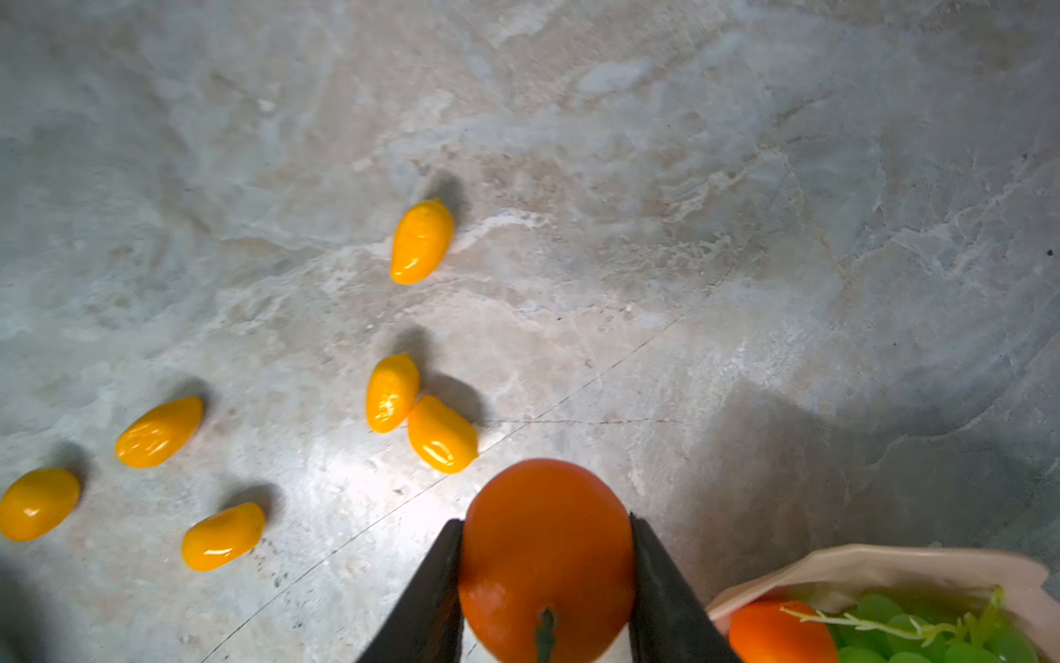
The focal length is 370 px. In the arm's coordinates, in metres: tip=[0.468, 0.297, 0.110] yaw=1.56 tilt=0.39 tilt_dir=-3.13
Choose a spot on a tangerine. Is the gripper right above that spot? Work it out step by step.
Tangerine: at (546, 545)
Where the gripper would land: (540, 540)
Error right in the picture ≈ 0.001 m
Error up in the picture ≈ 0.009 m
Picture right, in the arm's axes = (cos(yaw), sin(yaw)) = (cos(1.56), sin(1.56)) = (0.011, 1.000)
Picture up, in the arm's axes = (-sin(yaw), cos(yaw)) = (-1.000, 0.011)
Move = error right · picture right + error up · picture up = 0.001 · (0.011, 1.000) + 0.009 · (-1.000, 0.011) = (-0.009, 0.001) m
New position = tip + move = (0.468, 0.297) + (-0.009, 0.001) = (0.459, 0.298) m
Distance to move = √((-0.009)² + 0.001²) = 0.009 m
Lined up (within 0.02 m)? 0.009 < 0.02, so yes
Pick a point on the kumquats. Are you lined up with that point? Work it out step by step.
Kumquats: at (420, 241)
Where the gripper would land: (540, 540)
Error right in the picture ≈ -0.055 m
Error up in the picture ≈ 0.080 m
Picture right, in the arm's axes = (cos(yaw), sin(yaw)) = (cos(1.56), sin(1.56)) = (0.011, 1.000)
Picture up, in the arm's axes = (-sin(yaw), cos(yaw)) = (-1.000, 0.011)
Move = error right · picture right + error up · picture up = -0.055 · (0.011, 1.000) + 0.080 · (-1.000, 0.011) = (-0.081, -0.054) m
New position = tip + move = (0.468, 0.297) + (-0.081, -0.054) = (0.387, 0.243) m
Distance to move = √((-0.081)² + (-0.054)²) = 0.097 m
Lined up (within 0.02 m)? 0.097 ≥ 0.02, so no
